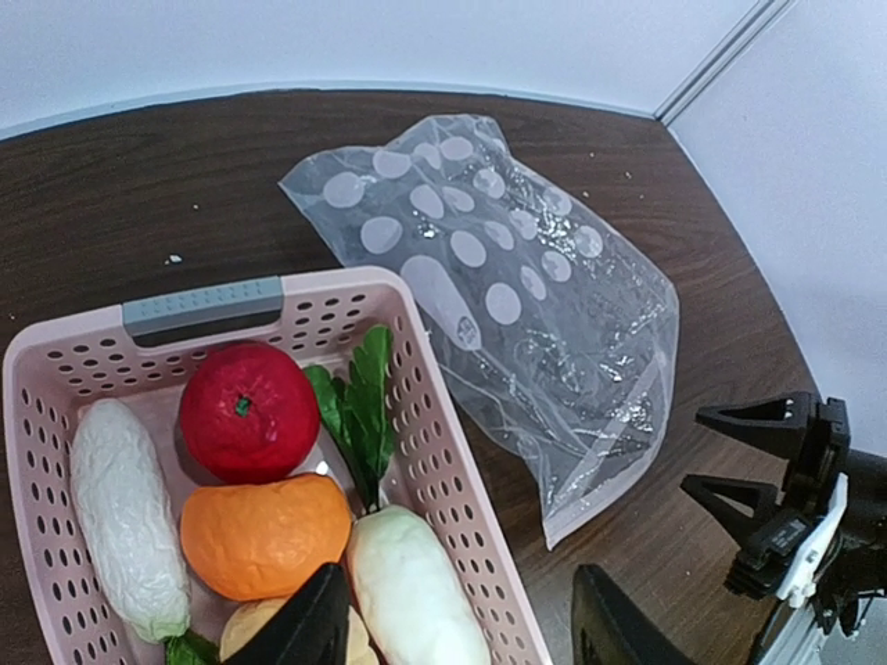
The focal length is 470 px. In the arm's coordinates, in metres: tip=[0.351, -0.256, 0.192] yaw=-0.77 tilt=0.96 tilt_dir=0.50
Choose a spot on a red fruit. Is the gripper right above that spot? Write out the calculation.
Red fruit: pixel (251, 414)
Where the gripper would land: (338, 571)
Gap right in the image ≈ -0.056 m
Gap up in the image ≈ 0.067 m
Image right, in the arm's axes = (cos(yaw), sin(yaw)) = (cos(-0.77), sin(-0.77)) = (0.718, -0.696)
Image up, in the arm's axes = (-sin(yaw), cos(yaw)) = (0.696, 0.718)
Move = gap right × image right + gap up × image up = -0.056 × (0.718, -0.696) + 0.067 × (0.696, 0.718) = (0.006, 0.087) m
Goal = tip + move = (0.351, -0.256) + (0.006, 0.087) = (0.357, -0.169) m
Length of the move = √(0.006² + 0.087²) = 0.087 m
Lined up (within 0.02 m)? 0.087 ≥ 0.02, so no
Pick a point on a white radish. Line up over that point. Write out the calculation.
White radish: pixel (410, 599)
Where the gripper would land: (338, 571)
Gap right in the image ≈ 0.030 m
Gap up in the image ≈ -0.012 m
Image right, in the arm's axes = (cos(yaw), sin(yaw)) = (cos(-0.77), sin(-0.77)) = (0.718, -0.696)
Image up, in the arm's axes = (-sin(yaw), cos(yaw)) = (0.696, 0.718)
Move = gap right × image right + gap up × image up = 0.030 × (0.718, -0.696) + (-0.012) × (0.696, 0.718) = (0.013, -0.029) m
Goal = tip + move = (0.351, -0.256) + (0.013, -0.029) = (0.364, -0.285) m
Length of the move = √(0.013² + (-0.029)²) = 0.032 m
Lined up to begin with (within 0.02 m)? 0.032 ≥ 0.02, so no
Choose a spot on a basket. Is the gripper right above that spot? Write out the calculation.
Basket: pixel (72, 360)
Where the gripper would land: (338, 571)
Gap right in the image ≈ -0.154 m
Gap up in the image ≈ 0.077 m
Image right, in the arm's axes = (cos(yaw), sin(yaw)) = (cos(-0.77), sin(-0.77)) = (0.718, -0.696)
Image up, in the arm's axes = (-sin(yaw), cos(yaw)) = (0.696, 0.718)
Move = gap right × image right + gap up × image up = -0.154 × (0.718, -0.696) + 0.077 × (0.696, 0.718) = (-0.057, 0.162) m
Goal = tip + move = (0.351, -0.256) + (-0.057, 0.162) = (0.294, -0.094) m
Length of the move = √((-0.057)² + 0.162²) = 0.172 m
Lined up (within 0.02 m)? 0.172 ≥ 0.02, so no
